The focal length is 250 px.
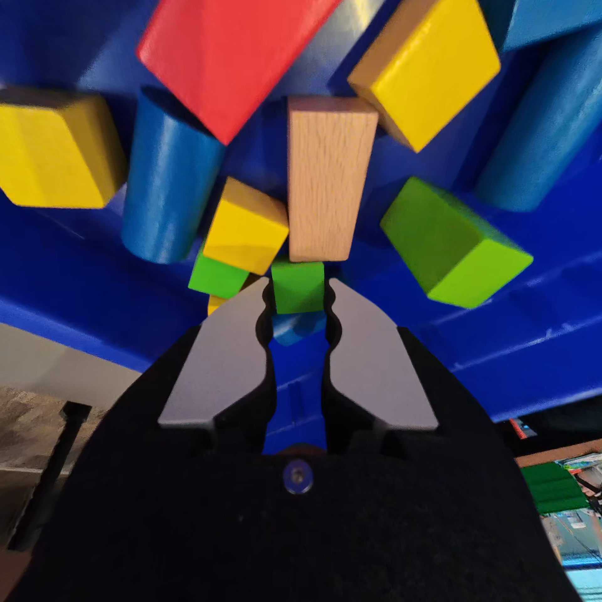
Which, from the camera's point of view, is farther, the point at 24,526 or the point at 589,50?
the point at 24,526

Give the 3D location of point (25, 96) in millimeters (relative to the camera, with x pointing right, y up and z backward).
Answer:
(-87, 65, -80)

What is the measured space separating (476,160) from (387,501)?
0.512 feet

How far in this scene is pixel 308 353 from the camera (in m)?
0.179

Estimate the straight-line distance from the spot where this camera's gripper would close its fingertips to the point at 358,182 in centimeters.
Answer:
6.2

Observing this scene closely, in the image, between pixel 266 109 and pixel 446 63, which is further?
pixel 266 109

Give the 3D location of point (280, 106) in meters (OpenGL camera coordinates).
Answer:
(-0.008, 0.080, -0.104)

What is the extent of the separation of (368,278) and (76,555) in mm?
173

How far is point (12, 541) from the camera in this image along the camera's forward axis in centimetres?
37.4

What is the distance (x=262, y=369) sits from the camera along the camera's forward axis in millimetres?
76

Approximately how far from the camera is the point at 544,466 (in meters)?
0.896

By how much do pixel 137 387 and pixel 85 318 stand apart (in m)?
0.077

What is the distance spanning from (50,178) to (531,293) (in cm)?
20.6

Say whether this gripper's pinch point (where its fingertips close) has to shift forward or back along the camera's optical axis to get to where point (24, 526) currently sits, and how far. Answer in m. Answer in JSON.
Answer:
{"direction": "forward", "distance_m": 0.239}

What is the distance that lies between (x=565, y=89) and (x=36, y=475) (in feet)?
13.478

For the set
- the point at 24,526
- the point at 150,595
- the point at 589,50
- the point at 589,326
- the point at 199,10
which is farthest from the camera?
the point at 24,526

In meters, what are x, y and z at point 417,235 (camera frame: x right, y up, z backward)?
(0.054, 0.031, -0.118)

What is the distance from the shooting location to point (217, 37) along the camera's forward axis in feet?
0.220

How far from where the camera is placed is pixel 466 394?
0.229ft

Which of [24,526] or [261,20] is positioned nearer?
[261,20]

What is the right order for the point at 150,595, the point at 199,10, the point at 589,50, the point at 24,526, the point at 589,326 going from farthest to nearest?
the point at 24,526 > the point at 589,326 > the point at 589,50 > the point at 199,10 > the point at 150,595

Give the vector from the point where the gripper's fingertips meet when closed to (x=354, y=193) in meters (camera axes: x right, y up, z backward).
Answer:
(0.022, 0.034, 0.041)

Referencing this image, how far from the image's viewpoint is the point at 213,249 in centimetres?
11.4

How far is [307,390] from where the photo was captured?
0.168 metres

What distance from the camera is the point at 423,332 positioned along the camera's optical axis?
0.472 feet

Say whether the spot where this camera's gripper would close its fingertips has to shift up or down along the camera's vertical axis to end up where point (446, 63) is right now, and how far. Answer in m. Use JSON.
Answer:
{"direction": "up", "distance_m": 0.063}
